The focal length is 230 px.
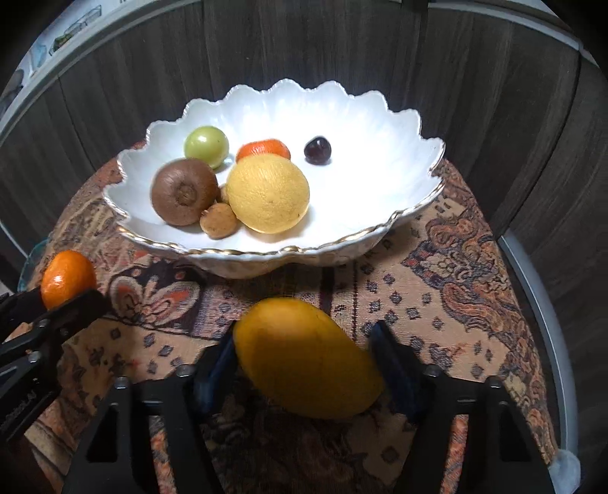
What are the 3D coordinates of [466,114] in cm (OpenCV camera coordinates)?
(27.1, -25.2, 27.1)

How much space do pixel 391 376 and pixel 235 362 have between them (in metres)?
0.070

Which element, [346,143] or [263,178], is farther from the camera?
[346,143]

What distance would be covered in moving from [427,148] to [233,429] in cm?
23.5

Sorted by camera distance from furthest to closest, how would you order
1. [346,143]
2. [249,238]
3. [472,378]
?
[346,143], [249,238], [472,378]

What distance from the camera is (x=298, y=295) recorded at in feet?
0.495

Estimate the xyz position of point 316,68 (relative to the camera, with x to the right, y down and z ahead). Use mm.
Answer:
(18, -402, 364)

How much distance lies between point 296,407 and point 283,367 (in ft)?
0.078

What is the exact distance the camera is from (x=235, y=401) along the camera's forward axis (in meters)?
0.112

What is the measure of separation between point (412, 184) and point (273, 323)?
130 mm

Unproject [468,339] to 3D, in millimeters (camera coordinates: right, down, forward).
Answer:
(109, 53, 126)

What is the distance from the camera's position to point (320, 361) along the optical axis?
9.3cm

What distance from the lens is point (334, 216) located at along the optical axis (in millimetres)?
181

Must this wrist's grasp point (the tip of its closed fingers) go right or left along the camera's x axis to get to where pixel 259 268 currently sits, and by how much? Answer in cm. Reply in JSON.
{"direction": "left", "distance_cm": 2.3}

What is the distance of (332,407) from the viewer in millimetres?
94

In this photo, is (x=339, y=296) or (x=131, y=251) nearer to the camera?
(x=339, y=296)

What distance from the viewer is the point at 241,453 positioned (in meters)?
0.093

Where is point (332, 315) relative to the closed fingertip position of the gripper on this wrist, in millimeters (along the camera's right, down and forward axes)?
(14, -3, 14)

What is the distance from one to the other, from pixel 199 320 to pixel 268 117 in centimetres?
25.0

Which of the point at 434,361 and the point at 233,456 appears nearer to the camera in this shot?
the point at 233,456

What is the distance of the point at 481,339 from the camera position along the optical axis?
12.5 centimetres

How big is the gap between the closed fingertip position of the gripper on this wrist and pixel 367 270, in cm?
5.9

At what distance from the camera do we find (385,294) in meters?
0.149

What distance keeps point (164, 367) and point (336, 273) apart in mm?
134

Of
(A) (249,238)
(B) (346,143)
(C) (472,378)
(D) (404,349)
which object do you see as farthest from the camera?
(B) (346,143)

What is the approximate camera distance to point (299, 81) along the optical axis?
1.263 feet

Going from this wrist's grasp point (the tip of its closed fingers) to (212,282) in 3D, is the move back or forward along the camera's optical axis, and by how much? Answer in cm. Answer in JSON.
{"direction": "forward", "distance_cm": 2.8}
